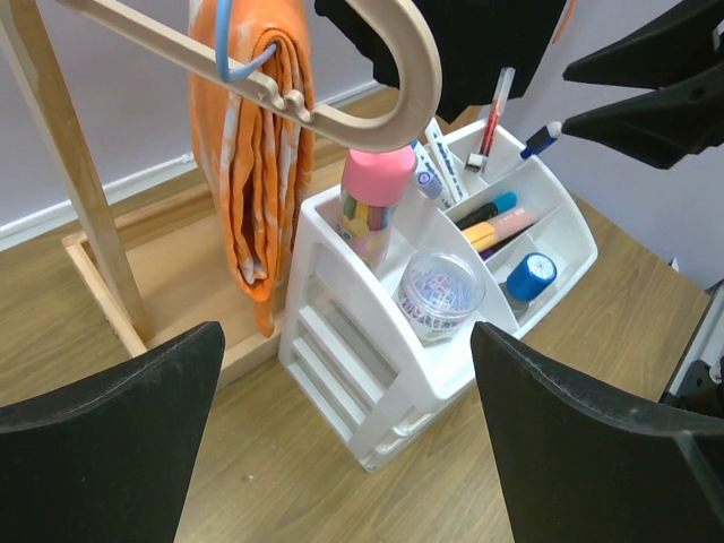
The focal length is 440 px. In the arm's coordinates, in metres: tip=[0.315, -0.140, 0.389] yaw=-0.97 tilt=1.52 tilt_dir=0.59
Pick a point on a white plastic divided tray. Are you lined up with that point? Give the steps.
White plastic divided tray: pixel (322, 243)
Spot straight below the gripper: (285, 515)
Offset right in the image ≈ -0.001 m
Offset up in the image ≈ 0.134 m
Image right, in the arm's axes = (cos(yaw), sin(yaw)) = (cos(-0.97), sin(-0.97)) = (0.565, -0.825)
Image up, in the arm's axes = (-sin(yaw), cos(yaw)) = (0.825, 0.565)
Move = offset right × image right + offset up × image up = -0.001 × (0.565, -0.825) + 0.134 × (0.825, 0.565) = (0.110, 0.077) m
Target = tip + move = (0.315, -0.140) + (0.110, 0.077) = (0.425, -0.063) m
Length of the move = √(0.110² + 0.077²) = 0.134 m
Lined up (within 0.02 m)? 0.134 ≥ 0.02, so no
